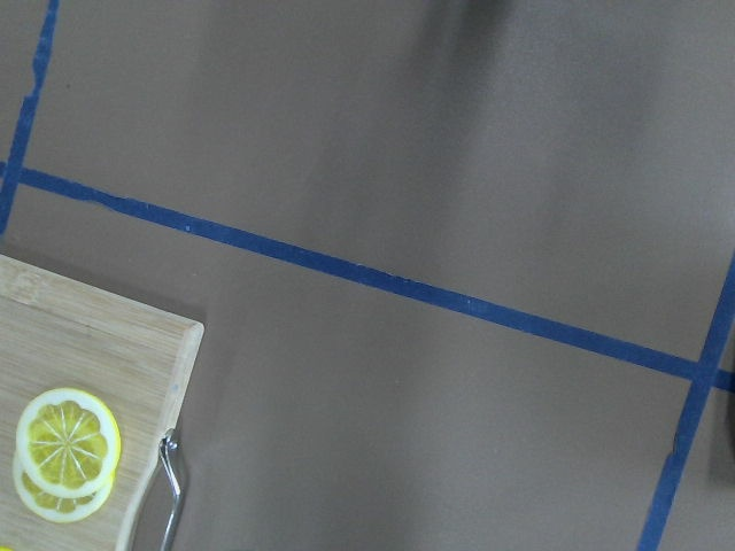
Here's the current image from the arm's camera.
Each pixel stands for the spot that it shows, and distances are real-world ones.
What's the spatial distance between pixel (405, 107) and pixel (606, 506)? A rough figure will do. 9 inches
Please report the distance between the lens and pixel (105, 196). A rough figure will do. 12 inches
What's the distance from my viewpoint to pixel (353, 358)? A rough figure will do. 12 inches
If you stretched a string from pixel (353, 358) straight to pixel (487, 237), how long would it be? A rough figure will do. 4 inches
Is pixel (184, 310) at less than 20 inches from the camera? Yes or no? Yes
